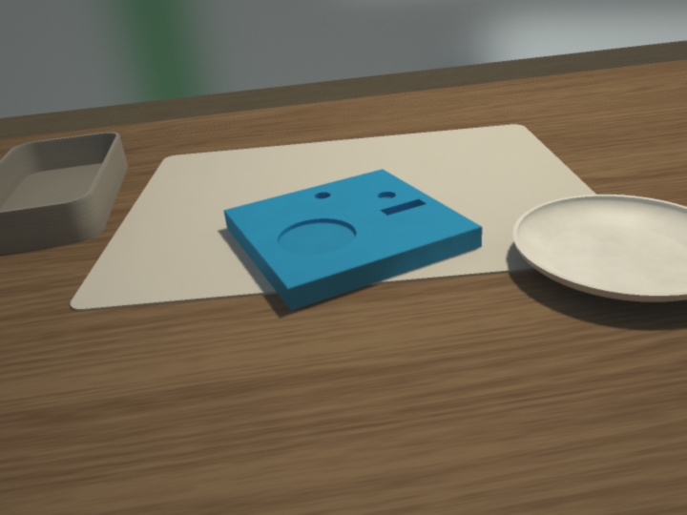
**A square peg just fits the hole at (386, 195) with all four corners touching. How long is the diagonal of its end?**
approximately 14 mm

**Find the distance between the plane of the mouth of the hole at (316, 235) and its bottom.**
approximately 3 mm

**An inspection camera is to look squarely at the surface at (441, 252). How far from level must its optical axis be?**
approximately 0°

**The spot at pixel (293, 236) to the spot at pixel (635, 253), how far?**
approximately 224 mm

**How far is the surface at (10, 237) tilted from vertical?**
approximately 0°

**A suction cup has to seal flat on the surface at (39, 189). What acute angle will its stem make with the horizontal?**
approximately 90°

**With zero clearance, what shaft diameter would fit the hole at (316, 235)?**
approximately 54 mm

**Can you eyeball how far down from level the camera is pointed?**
approximately 29°

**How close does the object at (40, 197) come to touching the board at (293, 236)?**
approximately 105 mm

